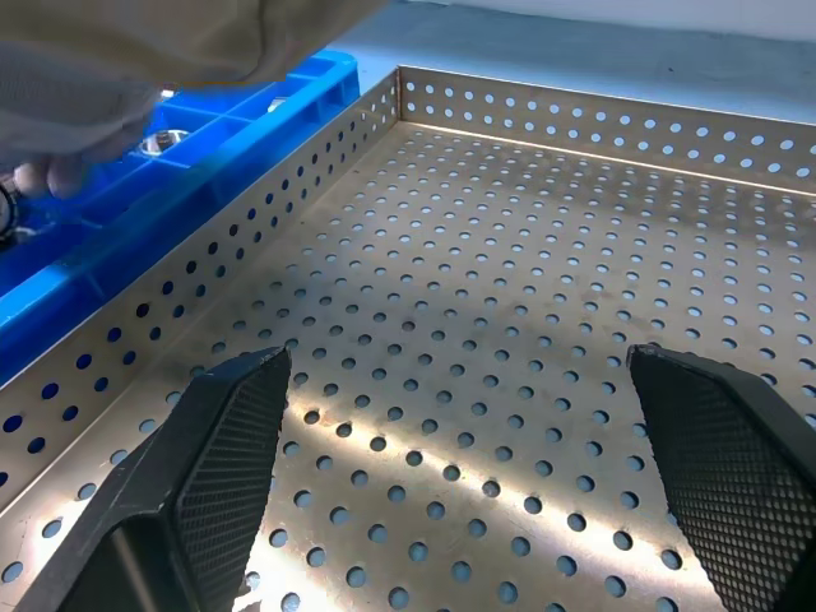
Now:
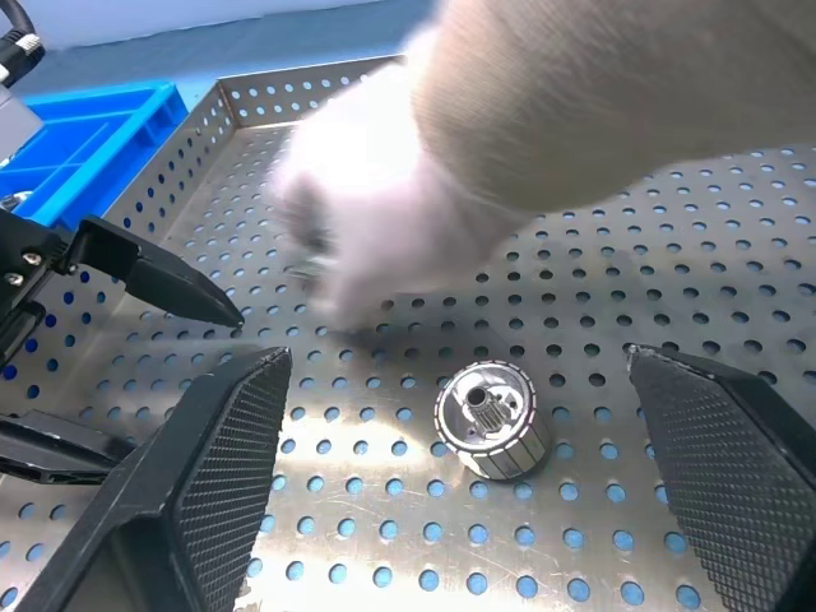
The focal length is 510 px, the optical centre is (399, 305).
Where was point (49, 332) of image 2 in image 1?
[162, 299]
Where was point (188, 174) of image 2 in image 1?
[340, 158]
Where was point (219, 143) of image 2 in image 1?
[378, 132]
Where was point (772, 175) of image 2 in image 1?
out of view
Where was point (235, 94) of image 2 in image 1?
[409, 86]
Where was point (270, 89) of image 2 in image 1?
[448, 91]
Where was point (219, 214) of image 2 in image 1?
[360, 213]
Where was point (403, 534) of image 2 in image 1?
out of view
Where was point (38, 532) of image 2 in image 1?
hidden
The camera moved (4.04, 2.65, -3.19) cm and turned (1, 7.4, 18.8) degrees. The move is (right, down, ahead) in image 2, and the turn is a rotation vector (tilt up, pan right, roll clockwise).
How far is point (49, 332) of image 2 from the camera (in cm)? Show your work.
Match in image 1: (162, 299)
Lens distortion: small
With the camera's turn undone = (162, 299) rotated by (-1, -7.4, -18.8) degrees = (90, 401)
Disparity in y = 401 - 332 = 69 px
Pixels from centre = 401 - 305 = 96 px
Depth = (focal length * move down - pixels from centre * move ahead) / disparity = (510 * 2.65 - 96 * (-3.19)) / 69 = (1351.5 - (-306.24)) / 69 = 1657.74 / 69 = 24.0 cm
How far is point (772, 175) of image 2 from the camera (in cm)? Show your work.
Match in image 1: out of view, so can't triangulate
Depth by eye: about 27.3 cm
